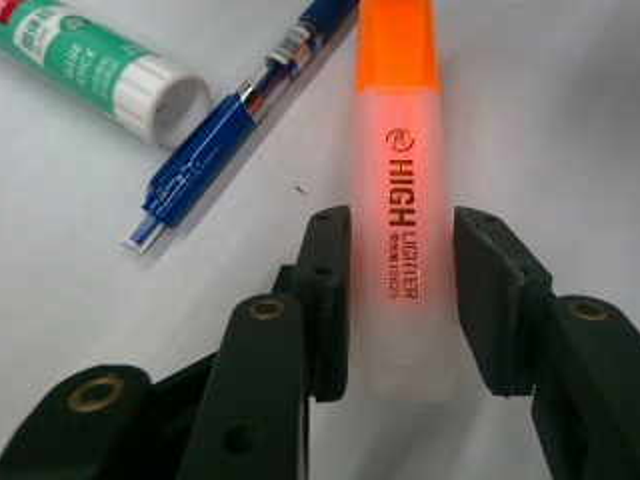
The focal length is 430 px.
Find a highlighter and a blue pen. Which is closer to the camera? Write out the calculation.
Highlighter: at (405, 345), depth ~ 8.6 cm
Blue pen: at (179, 185), depth ~ 12.8 cm
Depths: 8.6 < 12.8
Closer to the camera: highlighter
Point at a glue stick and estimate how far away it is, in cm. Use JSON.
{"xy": [135, 85], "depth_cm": 12.1}
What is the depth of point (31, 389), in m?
0.113
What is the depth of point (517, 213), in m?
0.140
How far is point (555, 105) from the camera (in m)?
0.156
